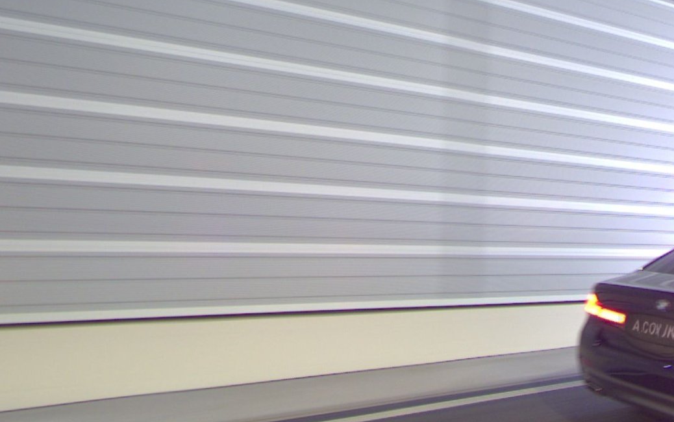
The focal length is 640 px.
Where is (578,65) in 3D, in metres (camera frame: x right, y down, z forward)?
(2.75, -1.59, 7.06)

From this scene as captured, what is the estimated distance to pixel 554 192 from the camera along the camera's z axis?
6.97 meters

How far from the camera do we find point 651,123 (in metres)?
7.57

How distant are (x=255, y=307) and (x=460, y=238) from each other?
2184 millimetres

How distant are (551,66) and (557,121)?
583 mm

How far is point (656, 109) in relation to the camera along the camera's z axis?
24.9 feet

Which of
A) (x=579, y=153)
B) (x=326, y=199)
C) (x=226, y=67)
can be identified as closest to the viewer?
(x=226, y=67)

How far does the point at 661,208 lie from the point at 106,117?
643cm

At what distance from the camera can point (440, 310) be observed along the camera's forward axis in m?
6.31

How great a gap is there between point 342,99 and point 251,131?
2.97 ft

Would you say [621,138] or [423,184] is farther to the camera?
[621,138]

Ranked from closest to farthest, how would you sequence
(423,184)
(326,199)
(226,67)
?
(226,67) < (326,199) < (423,184)

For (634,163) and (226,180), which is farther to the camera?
(634,163)

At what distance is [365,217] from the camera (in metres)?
5.96

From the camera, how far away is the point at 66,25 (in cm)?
493

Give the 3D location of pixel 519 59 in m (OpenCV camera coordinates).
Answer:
(1.97, -1.57, 6.74)

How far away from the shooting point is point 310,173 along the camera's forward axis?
5.74 m

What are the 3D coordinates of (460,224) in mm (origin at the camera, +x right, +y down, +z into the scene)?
(1263, 129, 6400)

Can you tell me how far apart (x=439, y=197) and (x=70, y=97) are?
3.35 metres

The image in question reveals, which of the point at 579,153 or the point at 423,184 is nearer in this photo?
the point at 423,184

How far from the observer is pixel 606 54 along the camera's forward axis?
7272 millimetres

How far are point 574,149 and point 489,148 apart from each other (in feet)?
4.00

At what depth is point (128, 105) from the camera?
511cm
